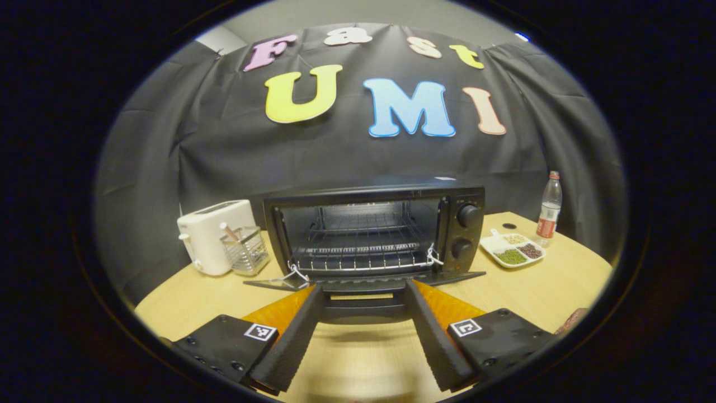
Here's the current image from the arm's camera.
Seen from the camera, the point at [467, 282] lies at a depth of 274 mm.
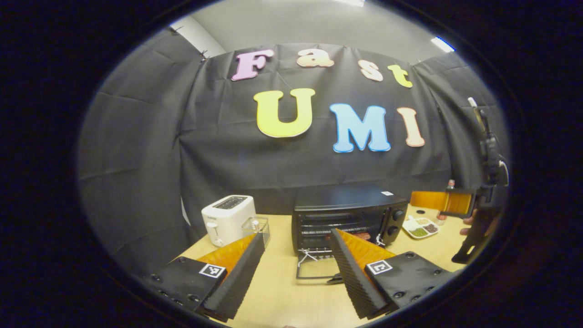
Seen from the camera, the point at [251, 239] lies at a depth of 125 mm.
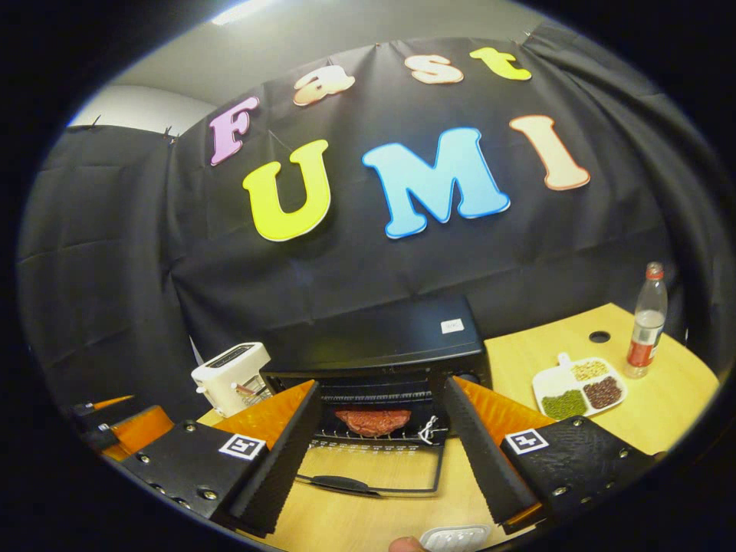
Seen from the camera, the food at [373, 421] lies at a depth of 309 mm.
